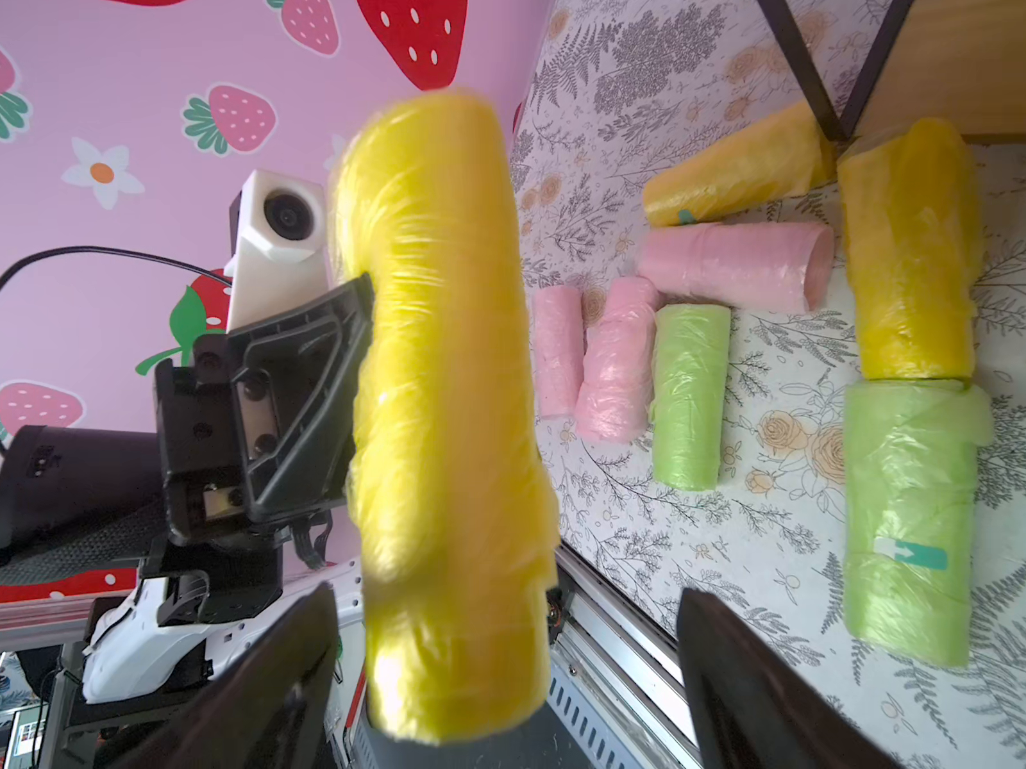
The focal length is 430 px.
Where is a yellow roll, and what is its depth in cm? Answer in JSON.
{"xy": [452, 500], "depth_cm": 9.5}
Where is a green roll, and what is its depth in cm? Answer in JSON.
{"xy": [917, 428], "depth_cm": 23.5}
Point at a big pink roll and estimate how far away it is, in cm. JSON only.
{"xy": [764, 265], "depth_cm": 30.6}
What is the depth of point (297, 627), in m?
0.080
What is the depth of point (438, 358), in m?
0.100
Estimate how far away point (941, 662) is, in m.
0.221
